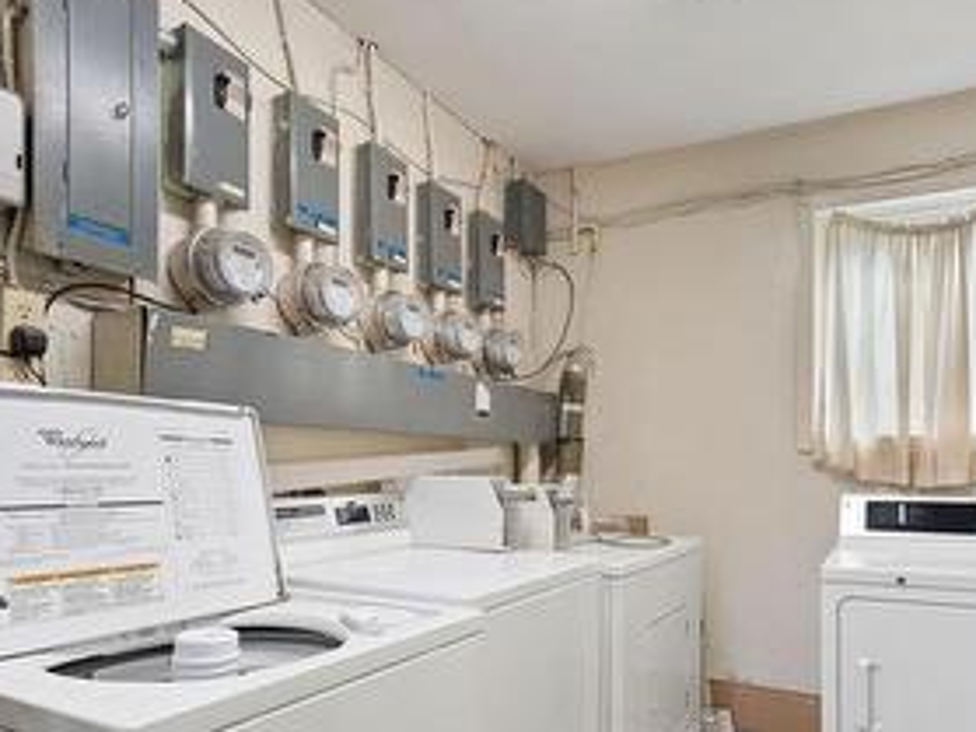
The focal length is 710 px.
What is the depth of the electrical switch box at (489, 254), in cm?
286.1
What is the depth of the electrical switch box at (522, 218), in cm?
310.0
